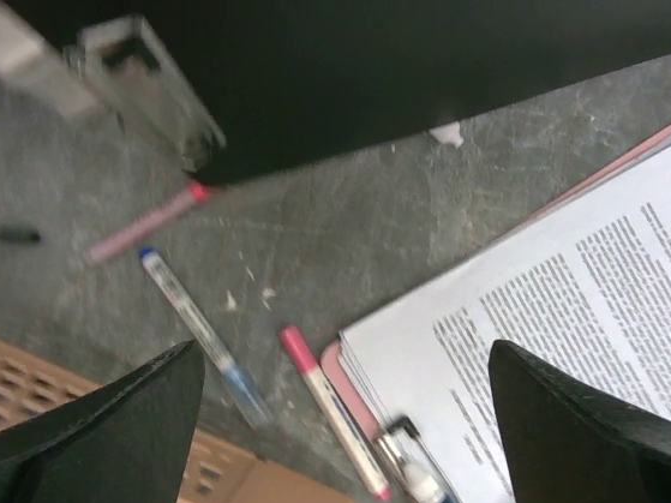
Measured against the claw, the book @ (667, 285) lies right.
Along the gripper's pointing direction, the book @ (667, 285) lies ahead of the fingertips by 12.7 cm.
